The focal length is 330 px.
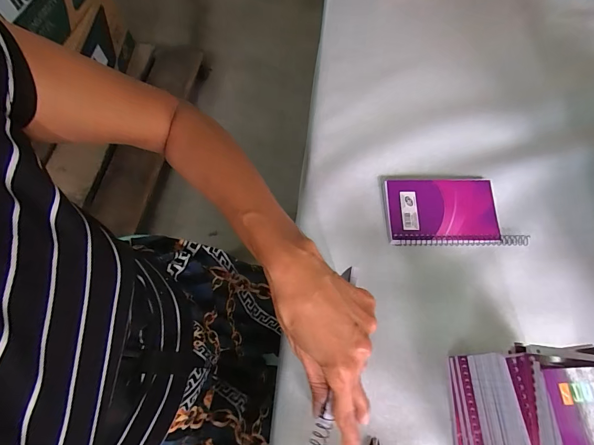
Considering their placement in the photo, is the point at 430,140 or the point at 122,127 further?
the point at 430,140

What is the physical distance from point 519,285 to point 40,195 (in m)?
0.463

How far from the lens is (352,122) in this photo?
469mm

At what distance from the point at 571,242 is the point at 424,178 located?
0.190 meters

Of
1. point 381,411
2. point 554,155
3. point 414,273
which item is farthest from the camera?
point 554,155

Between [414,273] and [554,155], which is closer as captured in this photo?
[414,273]

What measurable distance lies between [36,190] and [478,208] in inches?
17.44

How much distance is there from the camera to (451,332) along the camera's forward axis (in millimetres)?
364

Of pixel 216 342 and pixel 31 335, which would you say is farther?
pixel 216 342

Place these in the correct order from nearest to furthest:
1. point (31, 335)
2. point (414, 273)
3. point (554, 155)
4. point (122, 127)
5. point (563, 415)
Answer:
point (31, 335)
point (563, 415)
point (122, 127)
point (414, 273)
point (554, 155)

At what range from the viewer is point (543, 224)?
1.352 feet

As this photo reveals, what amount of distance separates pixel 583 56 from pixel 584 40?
0.037 meters

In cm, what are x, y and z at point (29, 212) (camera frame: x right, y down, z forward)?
(-16.2, -0.6, 20.3)

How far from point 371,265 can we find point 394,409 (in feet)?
0.487

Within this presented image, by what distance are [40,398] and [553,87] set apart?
0.691 m

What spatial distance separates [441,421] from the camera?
0.331 metres

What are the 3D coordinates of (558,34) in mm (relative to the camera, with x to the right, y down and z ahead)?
(423, -304, 543)

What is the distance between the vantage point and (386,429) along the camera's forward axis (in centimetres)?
33.0

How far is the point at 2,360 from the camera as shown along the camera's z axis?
7.03 inches

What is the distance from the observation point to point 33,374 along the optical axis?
19.4cm

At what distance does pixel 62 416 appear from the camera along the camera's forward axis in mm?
208

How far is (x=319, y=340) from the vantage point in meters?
0.241

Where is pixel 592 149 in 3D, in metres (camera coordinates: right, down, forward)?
(0.401, -0.099, 0.455)
